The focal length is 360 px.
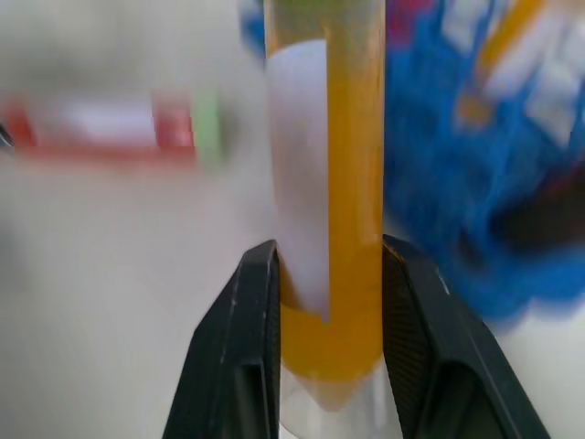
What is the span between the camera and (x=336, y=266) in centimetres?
7.6

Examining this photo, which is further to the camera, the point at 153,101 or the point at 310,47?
the point at 153,101

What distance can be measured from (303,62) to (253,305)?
0.152 ft

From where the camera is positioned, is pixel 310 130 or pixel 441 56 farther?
pixel 441 56

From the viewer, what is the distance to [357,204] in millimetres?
74

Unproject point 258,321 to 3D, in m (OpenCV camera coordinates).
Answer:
(-0.005, 0.018, 0.063)

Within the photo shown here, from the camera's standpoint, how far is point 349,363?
84 mm

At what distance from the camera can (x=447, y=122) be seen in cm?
16.6

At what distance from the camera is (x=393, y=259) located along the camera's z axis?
3.01 inches

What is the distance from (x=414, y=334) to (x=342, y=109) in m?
0.044

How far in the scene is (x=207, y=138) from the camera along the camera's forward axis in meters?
0.174

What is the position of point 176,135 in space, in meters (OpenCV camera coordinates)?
(-0.051, -0.039, 0.169)

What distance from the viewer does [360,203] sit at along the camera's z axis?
0.075 metres

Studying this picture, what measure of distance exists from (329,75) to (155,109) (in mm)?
131

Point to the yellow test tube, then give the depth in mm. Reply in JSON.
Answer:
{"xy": [335, 183], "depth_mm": 72}

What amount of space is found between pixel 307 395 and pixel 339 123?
0.212 feet

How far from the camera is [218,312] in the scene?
0.065 metres

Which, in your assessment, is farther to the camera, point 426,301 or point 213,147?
point 213,147
